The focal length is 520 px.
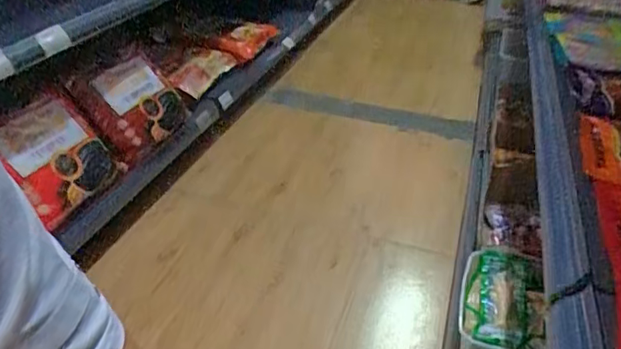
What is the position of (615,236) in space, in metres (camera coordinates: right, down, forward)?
(0.294, 0.059, 0.500)

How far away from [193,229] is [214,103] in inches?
14.44

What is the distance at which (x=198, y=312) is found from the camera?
1.08m

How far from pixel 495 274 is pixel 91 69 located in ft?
3.00

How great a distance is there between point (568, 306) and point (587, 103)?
420 millimetres

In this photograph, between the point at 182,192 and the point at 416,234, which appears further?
the point at 182,192

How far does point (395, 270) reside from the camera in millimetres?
1201

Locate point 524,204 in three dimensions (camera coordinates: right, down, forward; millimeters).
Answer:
(443, 61, 1073)

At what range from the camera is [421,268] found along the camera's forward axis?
1187mm

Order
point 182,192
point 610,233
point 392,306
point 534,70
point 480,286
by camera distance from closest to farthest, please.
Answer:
point 610,233 < point 480,286 < point 534,70 < point 392,306 < point 182,192

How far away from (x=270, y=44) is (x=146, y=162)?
0.55m

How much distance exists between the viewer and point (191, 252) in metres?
1.23

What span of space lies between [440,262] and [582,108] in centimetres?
51.9

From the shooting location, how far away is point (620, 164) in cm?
61.1

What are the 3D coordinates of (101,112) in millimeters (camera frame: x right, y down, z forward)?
(-461, -137, 1144)

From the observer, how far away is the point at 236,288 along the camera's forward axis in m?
1.17

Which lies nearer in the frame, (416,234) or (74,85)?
(74,85)

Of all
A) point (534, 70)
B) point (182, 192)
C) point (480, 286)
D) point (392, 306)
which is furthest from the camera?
point (182, 192)

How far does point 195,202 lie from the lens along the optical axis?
135.6 centimetres

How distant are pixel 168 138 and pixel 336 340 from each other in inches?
23.27

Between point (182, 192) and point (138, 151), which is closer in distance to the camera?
point (138, 151)

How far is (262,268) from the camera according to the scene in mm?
1234

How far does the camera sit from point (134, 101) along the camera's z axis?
1.18 m
